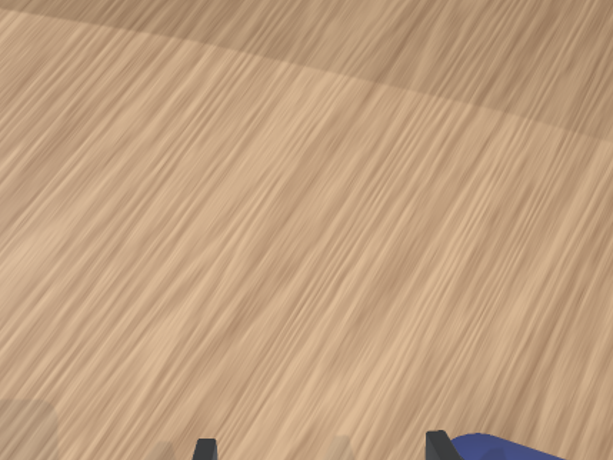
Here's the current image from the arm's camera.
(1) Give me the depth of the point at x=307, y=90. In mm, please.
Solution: 216
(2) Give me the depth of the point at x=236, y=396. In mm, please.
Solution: 173
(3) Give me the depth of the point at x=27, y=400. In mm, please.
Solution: 161
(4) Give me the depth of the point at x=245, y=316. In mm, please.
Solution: 182
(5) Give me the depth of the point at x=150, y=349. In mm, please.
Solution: 173
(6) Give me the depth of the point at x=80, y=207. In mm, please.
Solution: 185
